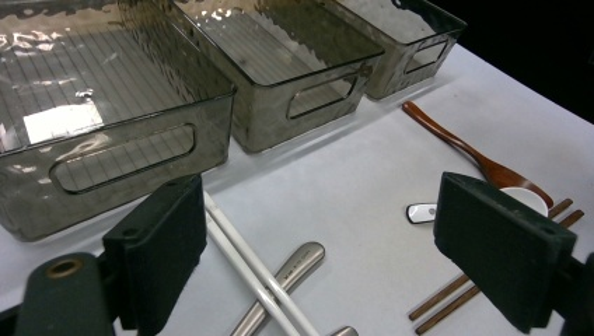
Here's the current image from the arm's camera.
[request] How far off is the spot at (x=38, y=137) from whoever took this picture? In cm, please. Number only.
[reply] 23.6
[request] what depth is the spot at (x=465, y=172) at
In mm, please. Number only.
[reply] 323
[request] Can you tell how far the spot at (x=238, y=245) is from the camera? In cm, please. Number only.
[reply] 21.7
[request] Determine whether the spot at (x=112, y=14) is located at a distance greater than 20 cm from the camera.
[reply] yes
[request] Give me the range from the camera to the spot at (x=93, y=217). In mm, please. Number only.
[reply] 207
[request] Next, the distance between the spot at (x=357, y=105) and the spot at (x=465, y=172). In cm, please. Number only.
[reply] 13.6
